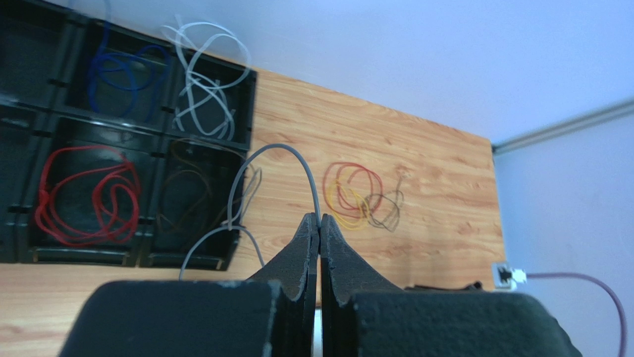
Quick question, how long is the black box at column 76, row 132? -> about 175 millimetres
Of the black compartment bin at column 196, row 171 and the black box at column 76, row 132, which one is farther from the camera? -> the black compartment bin
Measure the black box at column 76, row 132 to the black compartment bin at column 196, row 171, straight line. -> about 165 millimetres
